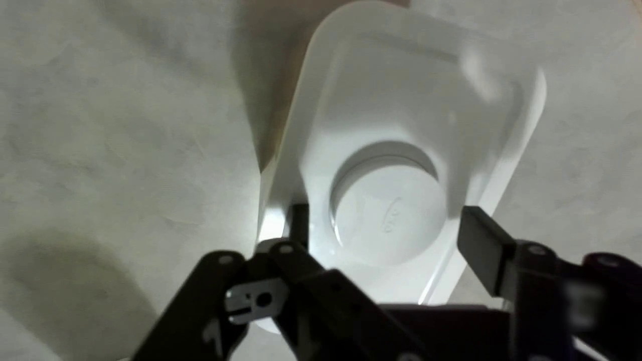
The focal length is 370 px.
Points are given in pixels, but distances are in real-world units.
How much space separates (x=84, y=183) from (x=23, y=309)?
6.00 inches

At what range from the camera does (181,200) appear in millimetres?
327

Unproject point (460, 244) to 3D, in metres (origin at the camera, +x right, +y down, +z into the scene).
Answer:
(0.062, 0.028, 0.166)

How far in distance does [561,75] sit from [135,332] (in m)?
0.48

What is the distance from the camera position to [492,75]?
147 millimetres

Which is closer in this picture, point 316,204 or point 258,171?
point 316,204

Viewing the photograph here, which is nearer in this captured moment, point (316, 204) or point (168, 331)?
point (168, 331)

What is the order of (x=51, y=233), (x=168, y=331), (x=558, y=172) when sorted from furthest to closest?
(x=558, y=172)
(x=51, y=233)
(x=168, y=331)

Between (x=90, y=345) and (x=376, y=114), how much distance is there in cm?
39.6

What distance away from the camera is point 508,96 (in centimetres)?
15.2

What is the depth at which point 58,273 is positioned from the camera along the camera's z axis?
1.116 ft

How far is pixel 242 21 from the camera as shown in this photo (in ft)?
0.91

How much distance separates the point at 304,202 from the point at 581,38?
12.13 inches

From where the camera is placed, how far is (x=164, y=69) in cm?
28.4

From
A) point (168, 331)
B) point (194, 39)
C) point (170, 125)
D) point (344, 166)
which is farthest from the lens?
point (170, 125)

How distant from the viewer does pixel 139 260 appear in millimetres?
346

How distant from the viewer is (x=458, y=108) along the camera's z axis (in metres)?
0.15

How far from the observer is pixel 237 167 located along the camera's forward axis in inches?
12.66

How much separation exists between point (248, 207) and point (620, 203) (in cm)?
39.0

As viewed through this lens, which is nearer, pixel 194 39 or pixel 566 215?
pixel 194 39

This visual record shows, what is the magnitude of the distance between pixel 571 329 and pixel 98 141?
32.8 cm

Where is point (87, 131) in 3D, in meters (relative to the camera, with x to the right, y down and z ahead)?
(-0.188, -0.041, 0.295)

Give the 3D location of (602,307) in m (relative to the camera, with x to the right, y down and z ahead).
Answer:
(0.086, 0.038, 0.114)
